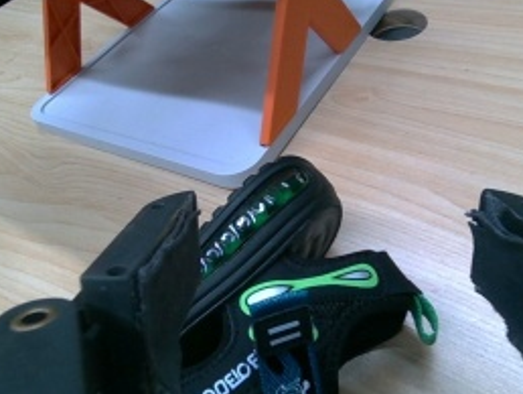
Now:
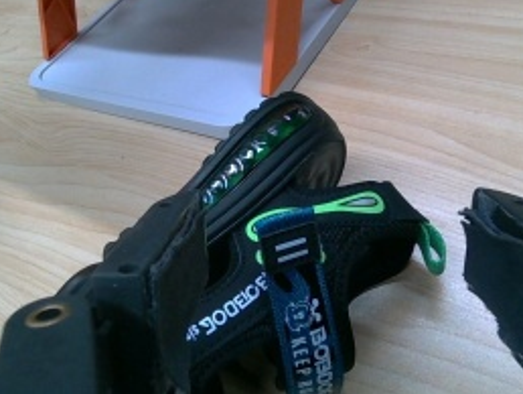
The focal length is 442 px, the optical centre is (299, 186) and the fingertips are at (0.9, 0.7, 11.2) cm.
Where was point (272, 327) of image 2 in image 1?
out of view
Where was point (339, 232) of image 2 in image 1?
[332, 307]
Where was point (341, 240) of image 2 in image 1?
[334, 315]
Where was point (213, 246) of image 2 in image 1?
[206, 318]
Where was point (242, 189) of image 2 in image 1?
[237, 259]
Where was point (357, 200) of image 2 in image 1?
[351, 273]
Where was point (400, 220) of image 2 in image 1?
[393, 293]
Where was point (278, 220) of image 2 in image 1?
[271, 303]
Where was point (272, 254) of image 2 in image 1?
[265, 337]
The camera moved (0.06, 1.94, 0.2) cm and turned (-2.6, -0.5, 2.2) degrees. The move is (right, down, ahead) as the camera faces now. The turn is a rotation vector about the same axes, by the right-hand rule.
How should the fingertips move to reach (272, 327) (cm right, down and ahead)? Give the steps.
Match in image 1: out of view, so can't triangulate
Estimated depth ≈ 13.9 cm
Right of the camera = (x - centre x) × depth / focal length = (272 - 299) × 13.9 / 442 = -0.8 cm
Down from the camera = (y - centre y) × depth / focal length = (327 - 186) × 13.9 / 442 = 4.4 cm
Offset = (right, down, depth) - fingertips = (-0.8, 4.4, 13.9) - (0.9, 0.7, 11.2) = (-1.7, 3.7, 2.7) cm
If I closed now, would that point be between the fingertips? no
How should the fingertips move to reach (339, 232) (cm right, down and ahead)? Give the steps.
Match in image 1: (332, 307)
Lens distortion: small
Without the rotation = (332, 307) rotated by (2.6, 0.5, -2.2) degrees = (340, 284)
Parallax in y = 284 - 232 = 52 px
Pixels from centre = 284 - 186 = 98 px
Depth = (focal length × move down - pixels from centre × move ahead) / parallax = (442 × 1.94 - 98 × 0.2) / 52 = (857.48 - 19.6) / 52 = 837.88 / 52 = 16.1 cm
Right of the camera = (x - centre x) × depth / focal length = (339 - 299) × 16.1 / 442 = 1.5 cm
Down from the camera = (y - centre y) × depth / focal length = (232 - 186) × 16.1 / 442 = 1.7 cm
Offset = (right, down, depth) - fingertips = (1.5, 1.7, 16.1) - (0.9, 0.7, 11.2) = (0.6, 1.0, 4.9) cm
If I closed now, would that point be between the fingertips? no
